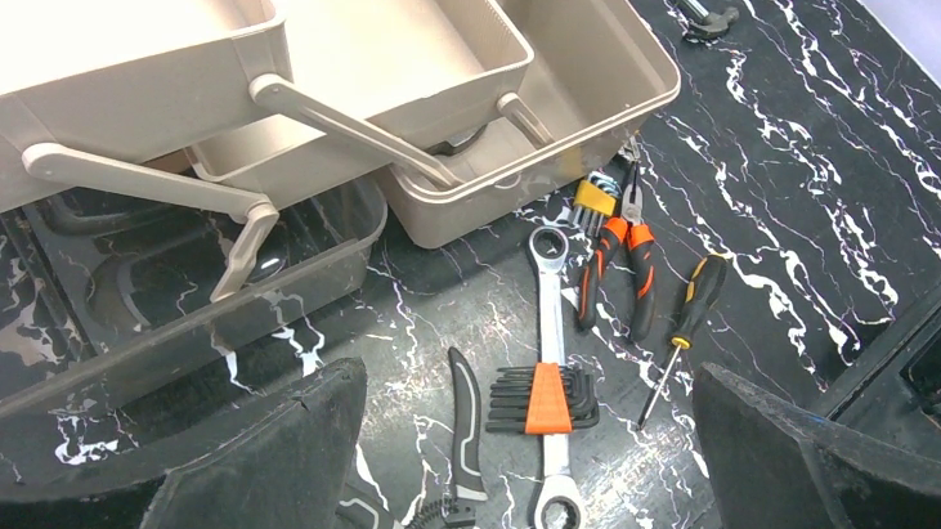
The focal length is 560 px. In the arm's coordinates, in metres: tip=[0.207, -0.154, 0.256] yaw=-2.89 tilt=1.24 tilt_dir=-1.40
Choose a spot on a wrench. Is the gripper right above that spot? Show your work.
Wrench: pixel (547, 243)
Spot straight below the gripper: (439, 457)
Offset right in the picture ≈ 0.075 m
Offset up in the picture ≈ 0.166 m
Picture right, in the arm's axes = (cos(yaw), sin(yaw)) = (cos(-2.89), sin(-2.89)) = (-0.969, -0.249)
Picture up, in the arm's axes = (-sin(yaw), cos(yaw)) = (0.249, -0.969)
Move = offset right * picture right + offset up * picture up = 0.075 * (-0.969, -0.249) + 0.166 * (0.249, -0.969) = (-0.031, -0.180) m
Target = tip + move = (0.207, -0.154) + (-0.031, -0.180) = (0.176, -0.334) m
Distance to move = sqrt((-0.031)^2 + (-0.180)^2) = 0.183 m
Lined up (within 0.02 m)? 0.183 >= 0.02, so no
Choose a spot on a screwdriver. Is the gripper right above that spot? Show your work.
Screwdriver: pixel (711, 274)
Spot straight below the gripper: (439, 457)
Offset right in the picture ≈ 0.202 m
Offset up in the picture ≈ 0.142 m
Picture right, in the arm's axes = (cos(yaw), sin(yaw)) = (cos(-2.89), sin(-2.89)) = (-0.969, -0.249)
Picture up, in the arm's axes = (-sin(yaw), cos(yaw)) = (0.249, -0.969)
Move = offset right * picture right + offset up * picture up = 0.202 * (-0.969, -0.249) + 0.142 * (0.249, -0.969) = (-0.160, -0.188) m
Target = tip + move = (0.207, -0.154) + (-0.160, -0.188) = (0.047, -0.342) m
Distance to move = sqrt((-0.160)^2 + (-0.188)^2) = 0.247 m
Lined up (within 0.02 m)? 0.247 >= 0.02, so no
